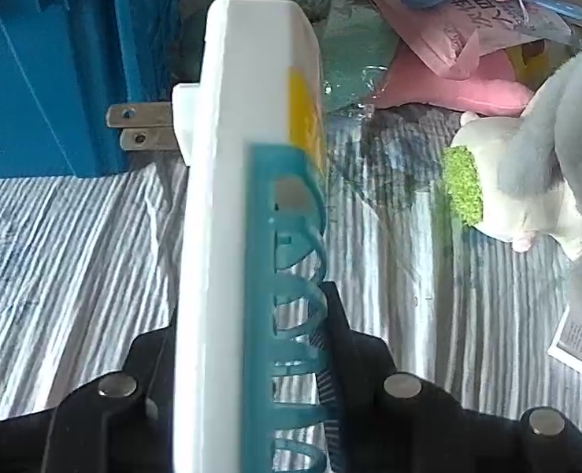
> What's the depth of the spot at (57, 245) in this frame? [meters]
0.45 m
> What's the depth of the spot at (298, 245) in this frame? [meters]
0.09 m
> What's the depth of the spot at (454, 154) in this frame? [meters]
0.47 m
> What's the depth of the spot at (516, 72) in this frame? [meters]
0.55 m
> What's the depth of the spot at (58, 178) in this frame? [meters]
0.51 m
